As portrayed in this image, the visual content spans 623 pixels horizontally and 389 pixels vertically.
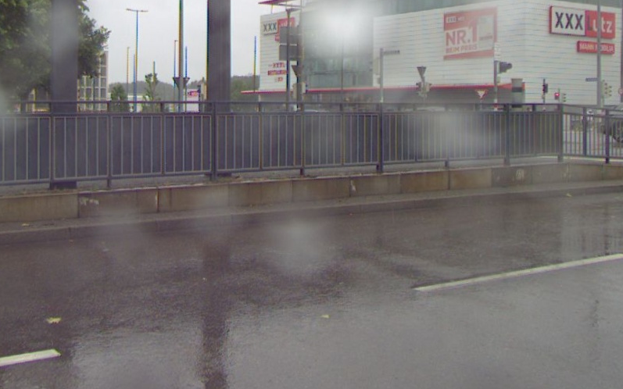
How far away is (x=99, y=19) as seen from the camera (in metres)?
57.6

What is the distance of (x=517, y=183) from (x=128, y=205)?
6.43 metres

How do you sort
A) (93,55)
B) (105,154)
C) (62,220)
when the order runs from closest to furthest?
(62,220)
(105,154)
(93,55)

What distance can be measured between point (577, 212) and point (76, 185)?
9370 millimetres

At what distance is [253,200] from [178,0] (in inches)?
1105

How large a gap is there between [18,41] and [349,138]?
29.2 metres

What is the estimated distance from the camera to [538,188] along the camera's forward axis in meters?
12.7

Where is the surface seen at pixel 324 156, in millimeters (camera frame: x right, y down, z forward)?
(158, -496, 10597)

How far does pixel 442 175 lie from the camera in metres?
12.1

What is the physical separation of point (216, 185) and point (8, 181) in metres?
2.54

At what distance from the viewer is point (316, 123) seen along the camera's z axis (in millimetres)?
10544

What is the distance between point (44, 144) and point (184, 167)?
1.78m

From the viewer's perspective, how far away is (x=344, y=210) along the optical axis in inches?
389

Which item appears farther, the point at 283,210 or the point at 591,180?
the point at 591,180

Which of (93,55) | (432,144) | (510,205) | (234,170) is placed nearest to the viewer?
(234,170)

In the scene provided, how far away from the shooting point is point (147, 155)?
887cm

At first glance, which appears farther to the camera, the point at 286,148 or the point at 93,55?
the point at 93,55

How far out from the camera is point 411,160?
12.0 meters

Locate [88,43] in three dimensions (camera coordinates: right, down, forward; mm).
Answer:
(-16444, -10665, 54735)

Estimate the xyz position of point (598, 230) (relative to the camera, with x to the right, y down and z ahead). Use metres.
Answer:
(5.03, 0.54, 15.13)

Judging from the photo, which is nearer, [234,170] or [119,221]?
[119,221]

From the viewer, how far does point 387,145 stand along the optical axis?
11.5 metres

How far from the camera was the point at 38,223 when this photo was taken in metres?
7.61
